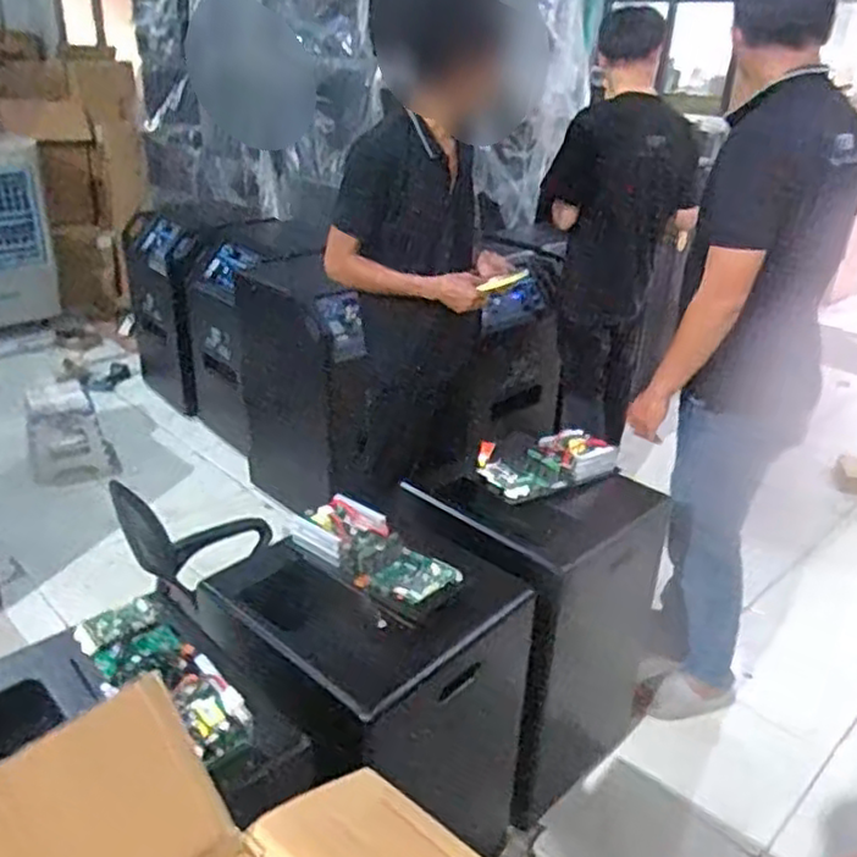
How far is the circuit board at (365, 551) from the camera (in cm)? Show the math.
Endpoints: (311, 512), (440, 606)
Real size: about 28.0 cm
Size in the image = sqrt((440 - 311)^2 + (606 - 512)^2) = 160 px
Focal length: about 750 px
Depth = focal length * real size / size in the image = 750 * 28.0 / 160 = 131.2 cm
